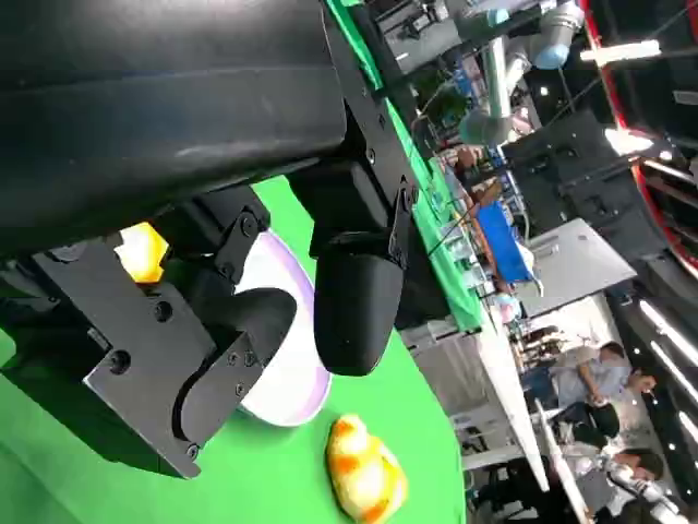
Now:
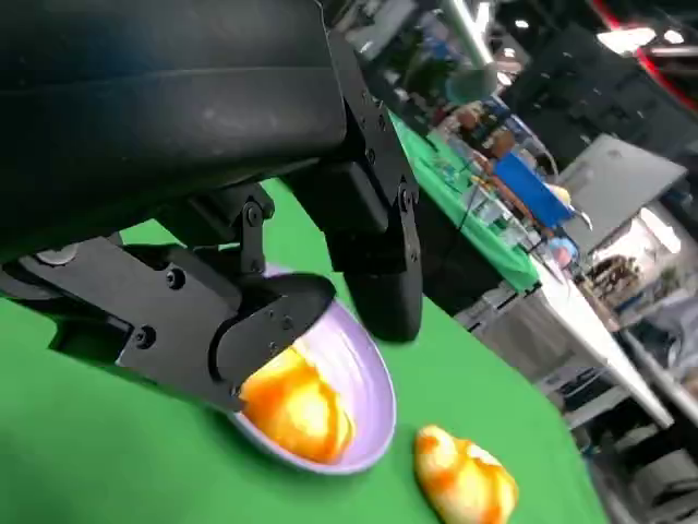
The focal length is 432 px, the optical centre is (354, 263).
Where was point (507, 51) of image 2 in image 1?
[523, 111]
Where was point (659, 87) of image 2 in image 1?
[639, 195]
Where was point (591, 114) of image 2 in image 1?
[576, 196]
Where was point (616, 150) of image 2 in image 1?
[585, 235]
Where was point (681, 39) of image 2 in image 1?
[669, 159]
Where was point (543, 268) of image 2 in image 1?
[488, 316]
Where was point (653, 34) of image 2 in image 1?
[650, 146]
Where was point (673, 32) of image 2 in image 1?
[667, 152]
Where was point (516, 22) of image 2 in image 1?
[541, 89]
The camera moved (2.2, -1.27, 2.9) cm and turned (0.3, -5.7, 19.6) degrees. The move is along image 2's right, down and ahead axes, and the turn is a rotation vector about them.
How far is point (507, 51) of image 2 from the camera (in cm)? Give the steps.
In image 1: (523, 111)
Lens distortion: small
Without the rotation = (523, 111) rotated by (-0.3, 5.7, -19.6) degrees = (509, 51)
Shift in x = 509 − 507 = 2 px, too small to triangulate
Estimated depth ≈ 548.5 cm
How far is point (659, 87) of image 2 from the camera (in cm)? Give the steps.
In image 1: (639, 195)
Lens distortion: small
Without the rotation = (639, 195) rotated by (-0.3, 5.7, -19.6) degrees = (661, 87)
Shift in x = 661 − 659 = 2 px, too small to triangulate
Estimated depth ≈ 200.4 cm
